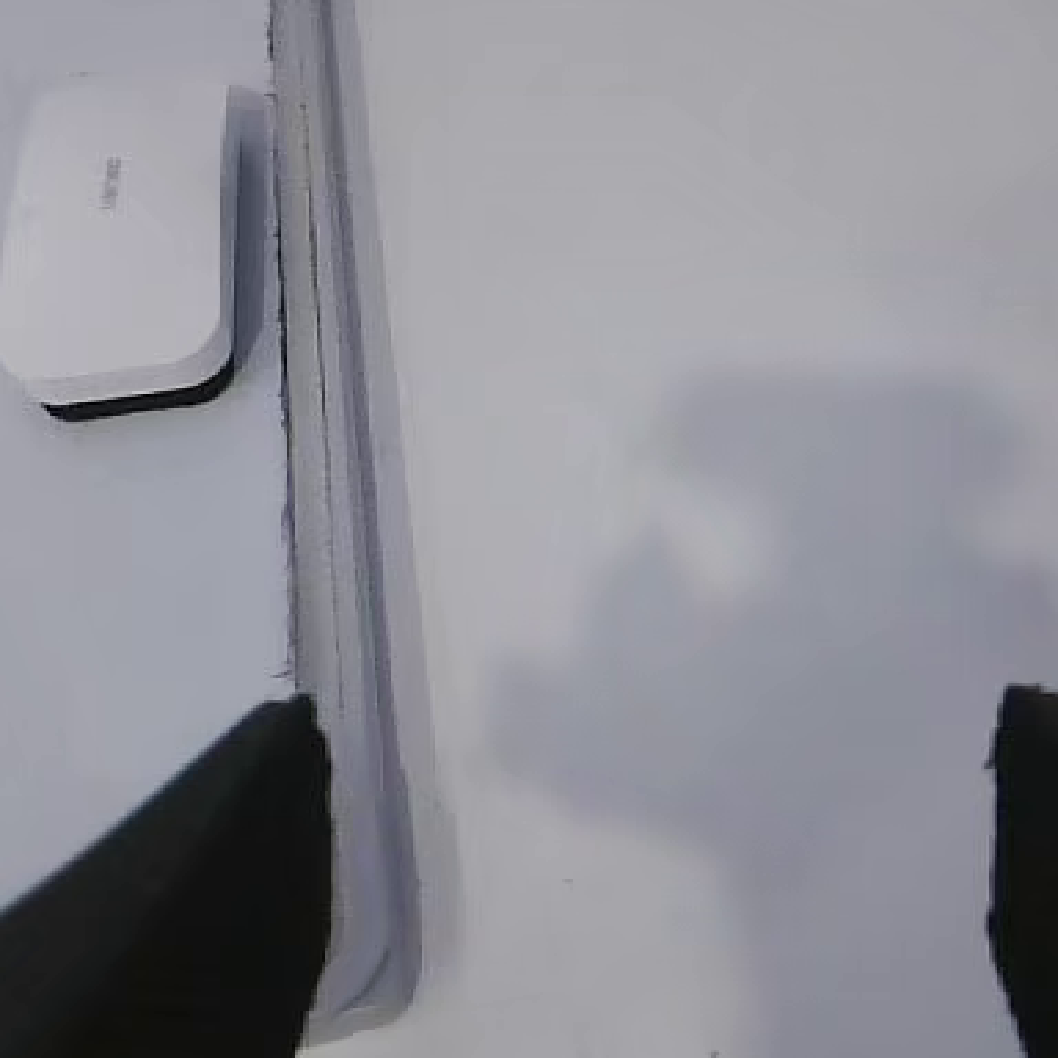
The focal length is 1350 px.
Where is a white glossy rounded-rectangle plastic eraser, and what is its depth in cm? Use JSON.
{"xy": [114, 312], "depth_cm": 38.0}
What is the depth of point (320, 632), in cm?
34.5
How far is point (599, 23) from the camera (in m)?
0.515
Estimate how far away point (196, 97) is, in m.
0.431
